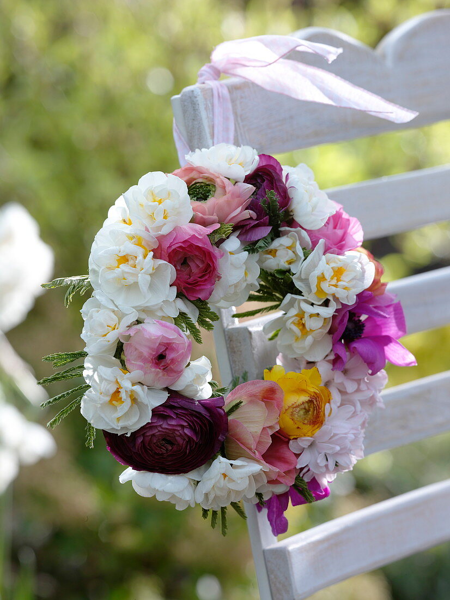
Taking depth into account, the white flower cluster at x=338, y=418 and the pink ranunculus flower at x=259, y=431 are 2.4 inches apart.
The depth at the pink ribbon at x=281, y=80 is 23.5 inches.
From the flower wreath at x=182, y=293 to the pink ribbon at x=281, y=80 it is 6.7 inches.
The pink ranunculus flower at x=259, y=431 is at a depth of 20.1 inches.
